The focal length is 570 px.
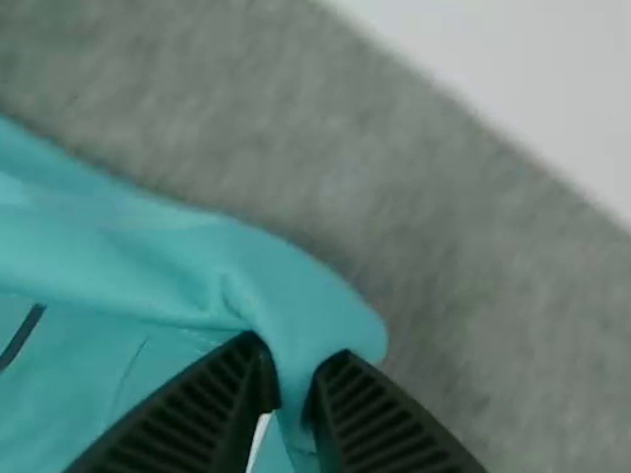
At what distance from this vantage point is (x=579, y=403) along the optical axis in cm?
30.9

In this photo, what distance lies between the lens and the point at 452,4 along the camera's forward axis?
28.5 centimetres

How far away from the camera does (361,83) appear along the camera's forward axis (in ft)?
0.995

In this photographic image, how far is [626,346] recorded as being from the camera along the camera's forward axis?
0.332m

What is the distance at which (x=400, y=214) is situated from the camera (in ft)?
0.959

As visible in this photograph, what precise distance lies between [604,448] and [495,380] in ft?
0.259

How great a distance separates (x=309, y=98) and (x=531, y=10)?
0.370 ft

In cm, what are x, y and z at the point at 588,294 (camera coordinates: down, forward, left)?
(3.4, 33.1, -15.9)

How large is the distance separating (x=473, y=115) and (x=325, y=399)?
26.2 centimetres

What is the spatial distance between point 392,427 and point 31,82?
214 mm

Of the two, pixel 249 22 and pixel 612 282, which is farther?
pixel 612 282

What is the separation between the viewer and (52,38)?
0.246 meters

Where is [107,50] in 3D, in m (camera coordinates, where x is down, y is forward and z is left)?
(-0.081, 0.254, 0.090)

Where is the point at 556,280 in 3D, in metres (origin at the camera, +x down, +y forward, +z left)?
(0.025, 0.324, -0.138)

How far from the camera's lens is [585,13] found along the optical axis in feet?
0.847

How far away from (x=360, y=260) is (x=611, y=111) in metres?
0.155

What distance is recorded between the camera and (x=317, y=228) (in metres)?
0.271

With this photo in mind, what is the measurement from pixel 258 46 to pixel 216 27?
22 millimetres

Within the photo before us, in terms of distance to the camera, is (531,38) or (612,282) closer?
(531,38)

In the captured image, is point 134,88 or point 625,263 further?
point 625,263

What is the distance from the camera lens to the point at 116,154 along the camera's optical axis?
24.4cm
